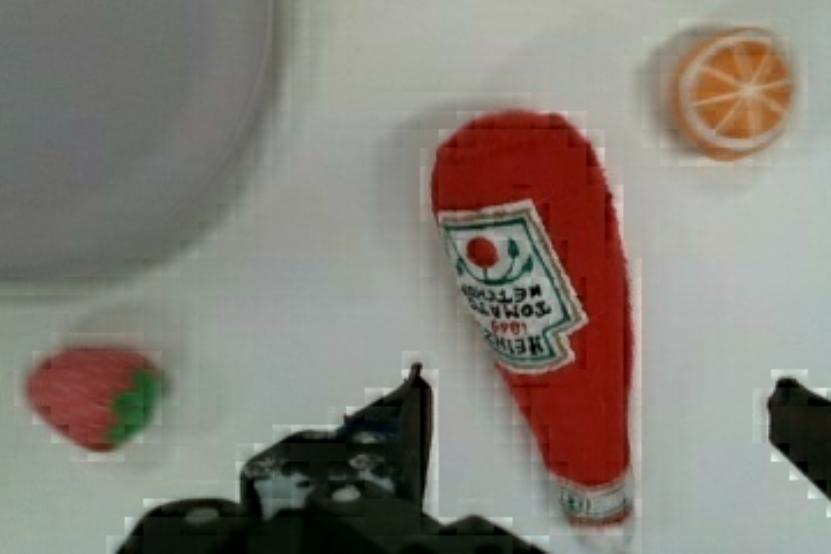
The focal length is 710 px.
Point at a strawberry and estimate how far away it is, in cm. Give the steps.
Location: (91, 400)
Opposite edges: (93, 347), (93, 451)
Span in pixels = 451 − 347 = 104 px
Physical span ≈ 4.3 cm
Distance = focal length × physical span ÷ span in pixels = 710 × 4.3 ÷ 104 = 29.4 cm
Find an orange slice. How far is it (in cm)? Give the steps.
Location: (732, 93)
Opposite edges: (707, 37), (757, 151)
Span in pixels = √((757 − 707)² + (151 − 37)²) = 124 px
Physical span ≈ 4.9 cm
Distance = focal length × physical span ÷ span in pixels = 710 × 4.9 ÷ 124 = 28.1 cm
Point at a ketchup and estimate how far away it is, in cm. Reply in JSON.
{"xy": [543, 347], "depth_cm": 27.7}
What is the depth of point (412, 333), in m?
0.310
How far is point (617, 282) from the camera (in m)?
0.275
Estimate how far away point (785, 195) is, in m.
0.301
